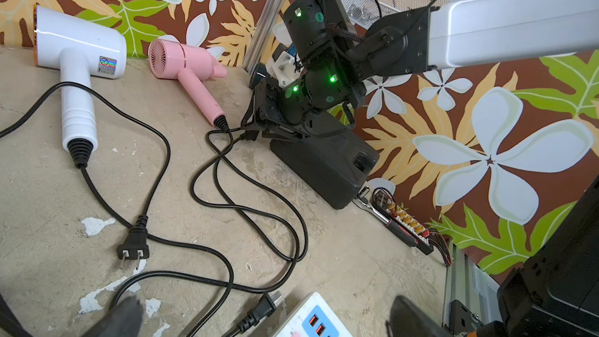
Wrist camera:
Which way must you shift to be aligned with the black case at (332, 161): left or right?
=> right
Along the gripper's pointing direction, how far is the fingertip plane from the small black plug at (132, 250) in centimeters?
=> 12.0
Tell me the along-axis distance from the gripper's tips to the black case at (332, 161). (in centimeters)
=> 35.7
What's the lateral misalignment of the small black plug at (132, 250) relative to the jaws in centimeters?
=> 13.0 left
